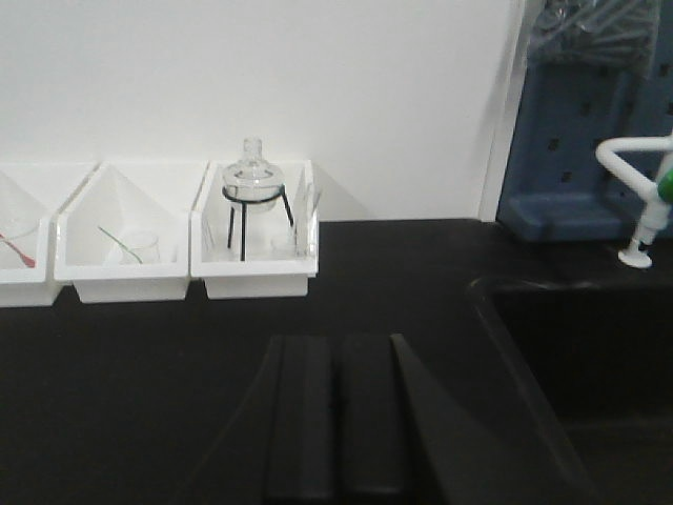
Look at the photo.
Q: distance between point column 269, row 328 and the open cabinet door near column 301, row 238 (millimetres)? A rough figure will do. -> I don't see any open cabinet door in this image.
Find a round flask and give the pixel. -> column 252, row 175
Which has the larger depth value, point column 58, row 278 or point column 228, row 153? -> Point column 228, row 153
